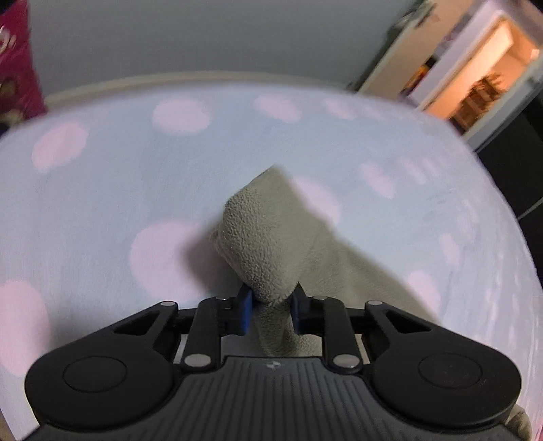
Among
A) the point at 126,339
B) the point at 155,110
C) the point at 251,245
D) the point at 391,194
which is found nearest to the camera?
the point at 126,339

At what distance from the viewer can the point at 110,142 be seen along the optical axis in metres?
0.213

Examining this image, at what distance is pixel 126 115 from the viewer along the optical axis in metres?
0.238

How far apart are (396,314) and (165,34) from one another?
48.13 inches

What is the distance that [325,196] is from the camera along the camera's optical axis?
29.3cm

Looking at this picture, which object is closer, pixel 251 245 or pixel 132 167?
pixel 251 245

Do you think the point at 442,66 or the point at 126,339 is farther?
the point at 442,66

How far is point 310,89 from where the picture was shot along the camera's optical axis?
44.5 cm

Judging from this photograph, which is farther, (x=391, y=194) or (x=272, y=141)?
(x=391, y=194)

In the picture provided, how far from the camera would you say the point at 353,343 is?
0.067 meters

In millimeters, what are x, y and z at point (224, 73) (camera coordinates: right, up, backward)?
(-258, 803, -1134)

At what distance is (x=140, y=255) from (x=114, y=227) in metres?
0.035

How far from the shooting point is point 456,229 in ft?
1.435

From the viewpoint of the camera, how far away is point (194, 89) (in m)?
0.306

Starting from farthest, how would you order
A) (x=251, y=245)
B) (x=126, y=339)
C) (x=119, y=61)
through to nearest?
(x=119, y=61) → (x=251, y=245) → (x=126, y=339)

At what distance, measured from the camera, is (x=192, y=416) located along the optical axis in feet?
0.131

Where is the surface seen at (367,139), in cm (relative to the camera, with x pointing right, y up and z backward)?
(17.5, 16.0, -42.8)

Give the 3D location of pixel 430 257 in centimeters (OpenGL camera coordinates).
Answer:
(24.2, -5.1, -33.3)

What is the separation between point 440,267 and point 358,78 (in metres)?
1.894

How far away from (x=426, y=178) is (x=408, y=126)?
9.81 inches

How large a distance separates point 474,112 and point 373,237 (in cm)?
460.2

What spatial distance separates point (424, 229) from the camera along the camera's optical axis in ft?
1.191

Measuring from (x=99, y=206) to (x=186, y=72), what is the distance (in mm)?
1144
